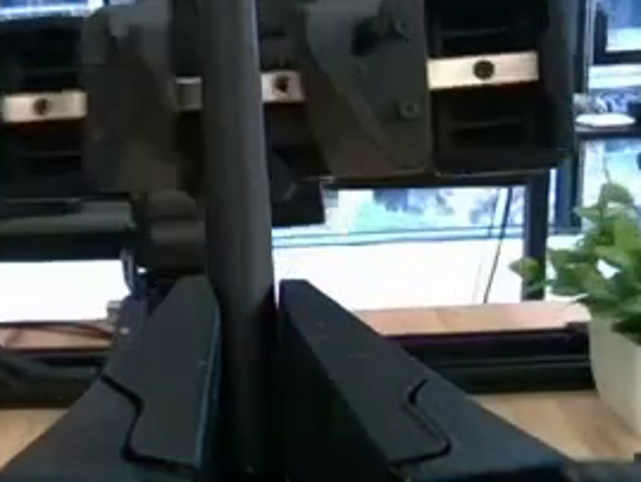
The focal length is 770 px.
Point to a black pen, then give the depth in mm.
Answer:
(227,108), 109 mm

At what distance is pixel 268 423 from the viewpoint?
0.09 meters

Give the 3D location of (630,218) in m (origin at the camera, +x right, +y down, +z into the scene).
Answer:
(0.195, -0.016, 0.545)

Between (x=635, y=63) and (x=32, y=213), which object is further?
(x=635, y=63)

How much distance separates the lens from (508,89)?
0.26 m

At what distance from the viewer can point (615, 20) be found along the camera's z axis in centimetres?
358.0

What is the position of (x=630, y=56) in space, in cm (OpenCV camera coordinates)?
(132.3, -81.6, 362.4)

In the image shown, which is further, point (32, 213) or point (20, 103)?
point (32, 213)

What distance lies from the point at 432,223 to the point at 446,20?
3493 millimetres

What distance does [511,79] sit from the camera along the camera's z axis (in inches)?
10.05

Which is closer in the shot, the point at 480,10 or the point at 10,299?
the point at 480,10

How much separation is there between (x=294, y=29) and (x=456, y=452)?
175 mm

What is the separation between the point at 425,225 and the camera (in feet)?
12.19

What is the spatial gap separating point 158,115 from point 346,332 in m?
0.17

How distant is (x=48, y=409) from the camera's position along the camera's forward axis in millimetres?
579

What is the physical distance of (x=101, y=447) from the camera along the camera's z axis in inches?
2.40

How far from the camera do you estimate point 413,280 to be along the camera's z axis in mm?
3278
